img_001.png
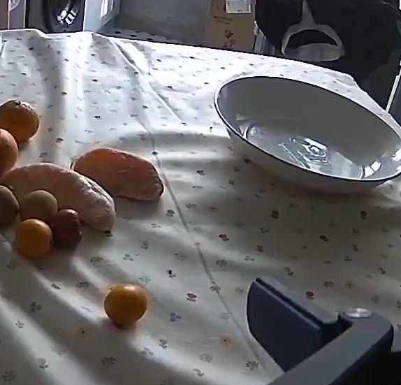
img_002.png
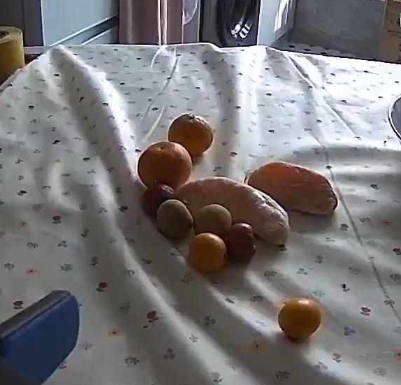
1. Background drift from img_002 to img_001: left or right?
left
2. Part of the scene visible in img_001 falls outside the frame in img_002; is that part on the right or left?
right
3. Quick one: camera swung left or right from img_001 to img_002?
left
